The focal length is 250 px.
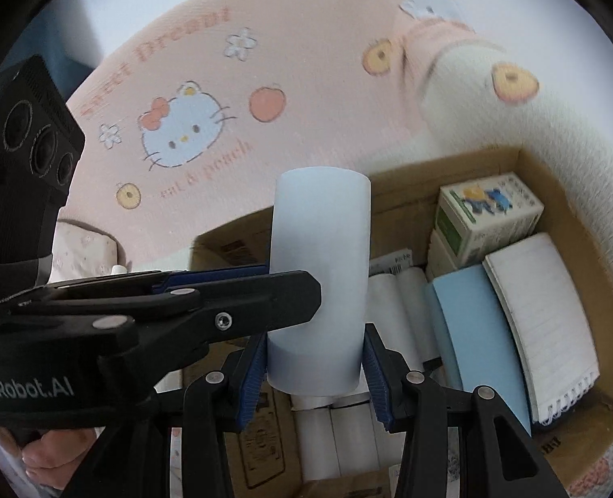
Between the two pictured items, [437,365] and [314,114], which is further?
[314,114]

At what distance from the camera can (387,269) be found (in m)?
0.243

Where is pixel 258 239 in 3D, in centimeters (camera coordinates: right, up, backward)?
(-3.9, 0.8, -20.2)

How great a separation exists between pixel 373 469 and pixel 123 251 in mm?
666

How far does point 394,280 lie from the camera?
232 millimetres

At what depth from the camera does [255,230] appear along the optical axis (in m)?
0.195

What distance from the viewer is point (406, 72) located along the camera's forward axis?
0.274 metres

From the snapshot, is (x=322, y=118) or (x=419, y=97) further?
(x=322, y=118)

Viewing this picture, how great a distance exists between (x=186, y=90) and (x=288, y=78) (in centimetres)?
18.3

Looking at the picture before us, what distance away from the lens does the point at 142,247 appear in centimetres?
51.6

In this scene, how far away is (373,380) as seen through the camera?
0.085 meters

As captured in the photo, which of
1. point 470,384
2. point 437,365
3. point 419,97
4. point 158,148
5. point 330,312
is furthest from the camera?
point 158,148

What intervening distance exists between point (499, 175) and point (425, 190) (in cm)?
8.6

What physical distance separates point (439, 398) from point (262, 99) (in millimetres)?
461

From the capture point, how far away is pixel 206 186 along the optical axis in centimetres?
47.0

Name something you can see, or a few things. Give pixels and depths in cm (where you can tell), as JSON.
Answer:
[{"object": "packed rolls", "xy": [339, 435]}, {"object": "white roll", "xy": [319, 275], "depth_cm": 10.1}, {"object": "cardboard box", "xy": [554, 202]}]

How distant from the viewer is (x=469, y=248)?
168 mm

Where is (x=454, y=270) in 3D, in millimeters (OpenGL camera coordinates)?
(129, -17, -188)
